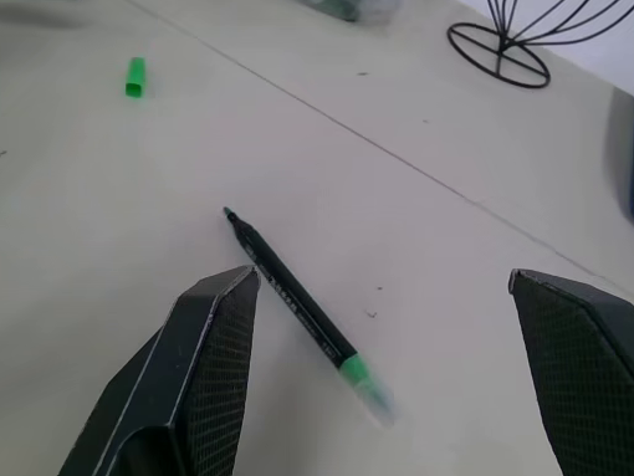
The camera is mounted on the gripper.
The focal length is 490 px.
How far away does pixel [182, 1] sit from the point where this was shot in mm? around 392 mm
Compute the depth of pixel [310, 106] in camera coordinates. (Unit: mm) around 350 mm
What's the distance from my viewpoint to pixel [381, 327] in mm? around 230 mm
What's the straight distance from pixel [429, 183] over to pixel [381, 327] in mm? around 136 mm
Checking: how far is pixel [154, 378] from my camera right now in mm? around 62 mm
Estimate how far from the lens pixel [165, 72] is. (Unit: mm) around 317 mm
